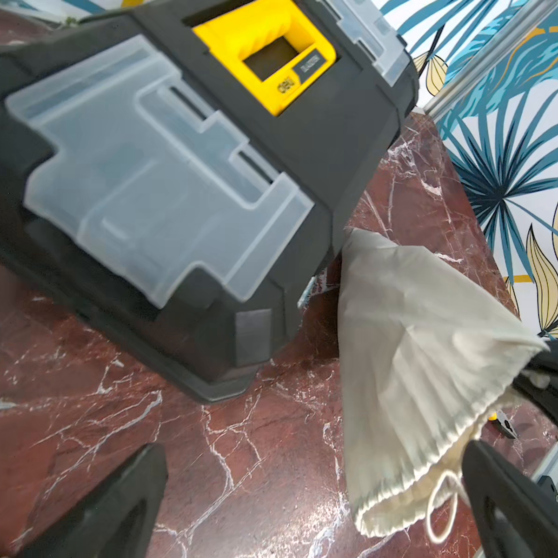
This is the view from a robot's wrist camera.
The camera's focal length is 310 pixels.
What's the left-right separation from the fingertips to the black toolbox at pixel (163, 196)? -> left: 7.2 centimeters
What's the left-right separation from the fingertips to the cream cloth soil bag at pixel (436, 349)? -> right: 8.8 centimeters
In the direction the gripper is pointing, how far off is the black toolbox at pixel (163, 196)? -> 8.8 centimeters
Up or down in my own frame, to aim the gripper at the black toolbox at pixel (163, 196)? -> up
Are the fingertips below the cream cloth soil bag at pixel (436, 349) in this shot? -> yes
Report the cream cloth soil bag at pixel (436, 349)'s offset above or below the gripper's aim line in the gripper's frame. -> down: 5.7 centimeters
